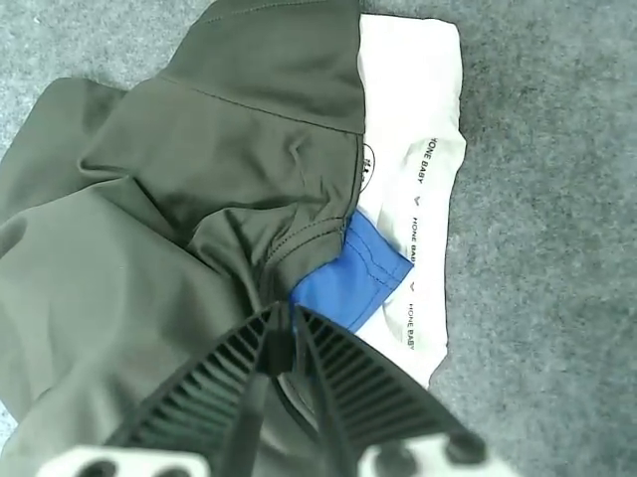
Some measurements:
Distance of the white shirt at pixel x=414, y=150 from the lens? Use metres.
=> 0.250 metres
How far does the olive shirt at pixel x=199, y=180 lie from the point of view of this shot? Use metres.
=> 0.254 metres
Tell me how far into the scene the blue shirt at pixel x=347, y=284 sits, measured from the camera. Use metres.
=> 0.251 metres
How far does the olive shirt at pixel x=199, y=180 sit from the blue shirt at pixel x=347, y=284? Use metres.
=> 0.102 metres
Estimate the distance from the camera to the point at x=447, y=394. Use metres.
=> 0.262 metres
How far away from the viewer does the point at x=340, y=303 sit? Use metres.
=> 0.251 metres
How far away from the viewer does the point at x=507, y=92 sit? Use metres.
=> 0.248 metres
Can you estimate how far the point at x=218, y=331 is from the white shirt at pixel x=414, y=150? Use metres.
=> 0.143 metres
